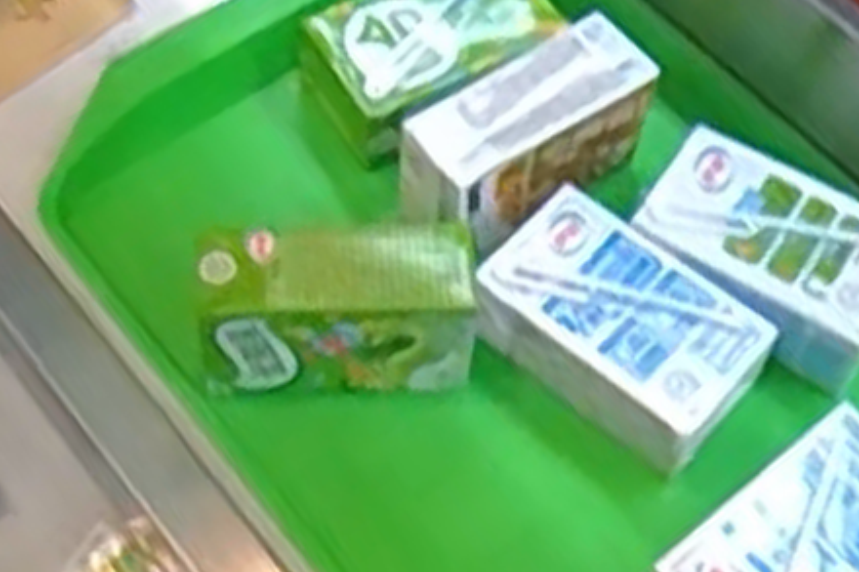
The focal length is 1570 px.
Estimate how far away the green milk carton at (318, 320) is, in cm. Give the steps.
Edges: (199, 315), (476, 305)
Physical size ≈ 11.0 cm
Size in pixels = √((476 − 199)² + (315 − 305)²) = 277 px
Distance = focal length × physical size / size in pixels = 1570 × 11.0 / 277 = 62.3 cm
